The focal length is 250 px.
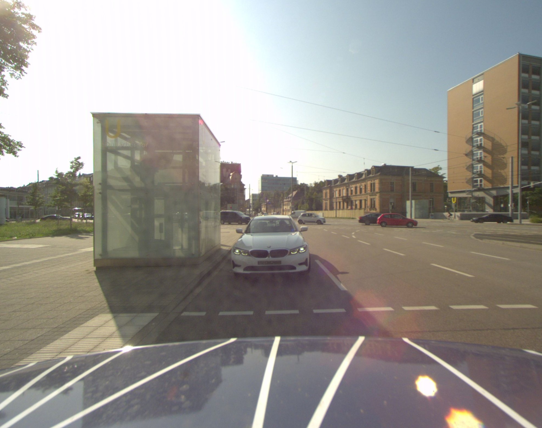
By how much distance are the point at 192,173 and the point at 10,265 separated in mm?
6858

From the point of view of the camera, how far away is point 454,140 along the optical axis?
235 ft

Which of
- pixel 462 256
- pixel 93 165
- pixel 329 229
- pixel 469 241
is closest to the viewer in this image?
pixel 93 165

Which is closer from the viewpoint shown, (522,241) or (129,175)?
(129,175)

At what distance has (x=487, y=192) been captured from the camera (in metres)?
63.1

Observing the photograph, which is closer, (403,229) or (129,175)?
(129,175)

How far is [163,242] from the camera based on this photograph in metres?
6.76

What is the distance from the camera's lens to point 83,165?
2029 centimetres

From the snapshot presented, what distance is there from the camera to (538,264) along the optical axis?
7.42 meters

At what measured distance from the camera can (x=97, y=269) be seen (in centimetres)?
674

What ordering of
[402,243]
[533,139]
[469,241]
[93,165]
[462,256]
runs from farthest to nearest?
1. [533,139]
2. [469,241]
3. [402,243]
4. [462,256]
5. [93,165]

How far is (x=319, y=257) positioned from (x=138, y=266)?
18.6 feet

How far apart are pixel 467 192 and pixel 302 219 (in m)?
58.5

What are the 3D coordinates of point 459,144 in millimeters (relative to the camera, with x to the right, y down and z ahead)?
(54305, -19994, 70065)

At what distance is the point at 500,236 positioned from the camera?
1627cm

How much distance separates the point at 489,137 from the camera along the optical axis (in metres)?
62.0

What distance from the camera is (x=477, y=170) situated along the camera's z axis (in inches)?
2552

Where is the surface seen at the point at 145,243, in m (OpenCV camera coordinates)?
(-3.36, 0.80, 6.78)

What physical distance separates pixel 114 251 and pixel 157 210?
1.58 m

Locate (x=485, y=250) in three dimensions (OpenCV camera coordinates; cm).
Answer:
(910, 154, 1032)

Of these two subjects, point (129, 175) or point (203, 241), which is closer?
point (129, 175)

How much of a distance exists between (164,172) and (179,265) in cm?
254

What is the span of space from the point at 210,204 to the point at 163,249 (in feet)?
7.11
